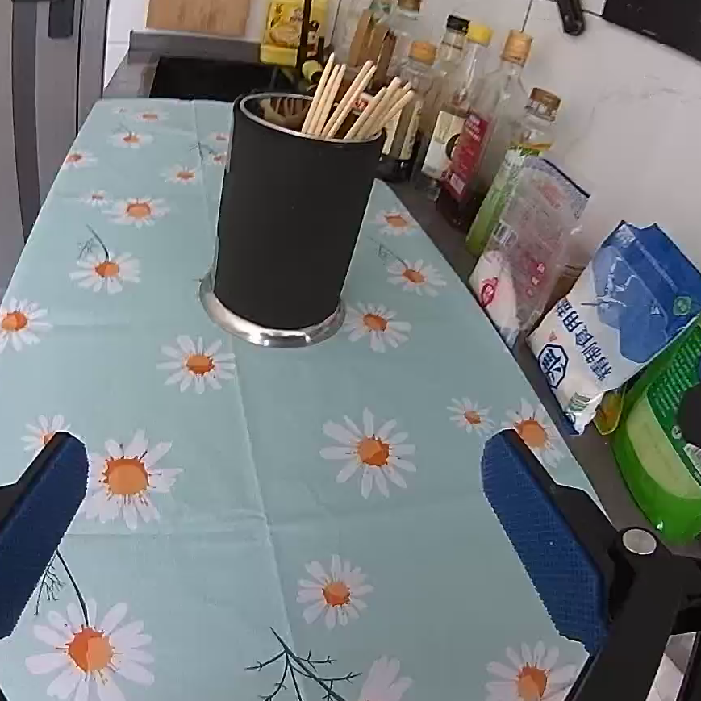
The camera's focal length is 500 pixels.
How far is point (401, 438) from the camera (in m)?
0.326
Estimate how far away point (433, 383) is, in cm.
37.3
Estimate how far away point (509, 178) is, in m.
0.492
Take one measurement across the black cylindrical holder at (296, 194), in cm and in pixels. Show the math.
Real span ≈ 10.0 cm
Opposite edges: (219, 208), (358, 232)
Span in the image = √((358 − 219)² + (232 − 208)²) = 141 px
